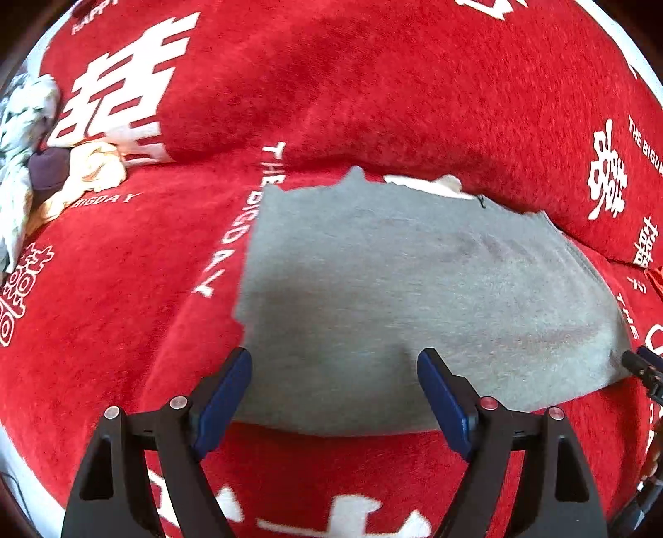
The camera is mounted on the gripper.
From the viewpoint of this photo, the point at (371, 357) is 5.4 inches away.
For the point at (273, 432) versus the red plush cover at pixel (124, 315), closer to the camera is the point at (273, 432).
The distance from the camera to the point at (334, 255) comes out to 7.5 inches.
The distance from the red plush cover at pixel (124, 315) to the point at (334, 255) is 7.8 inches.
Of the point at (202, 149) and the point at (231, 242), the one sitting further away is the point at (202, 149).
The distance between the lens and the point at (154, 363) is 6.5 inches.
